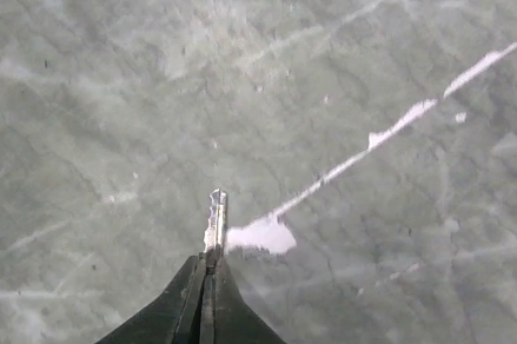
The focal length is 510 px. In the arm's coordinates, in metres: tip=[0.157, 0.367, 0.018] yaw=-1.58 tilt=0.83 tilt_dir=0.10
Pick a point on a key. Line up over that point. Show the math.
Key: at (217, 220)
Spot straight below the gripper: (210, 264)
Offset right in the picture ≈ 0.002 m
Offset up in the picture ≈ 0.014 m
Picture right, in the arm's axes = (cos(yaw), sin(yaw)) = (cos(-1.58), sin(-1.58)) = (-0.009, -1.000)
Picture up, in the arm's axes = (-sin(yaw), cos(yaw)) = (1.000, -0.009)
Move = offset right × picture right + offset up × picture up = 0.002 × (-0.009, -1.000) + 0.014 × (1.000, -0.009) = (0.014, -0.002) m
Target = tip + move = (0.157, 0.367) + (0.014, -0.002) = (0.171, 0.365) m
Length of the move = √(0.014² + (-0.002)²) = 0.014 m
Lined up before moving (within 0.02 m)? 0.014 < 0.02, so yes
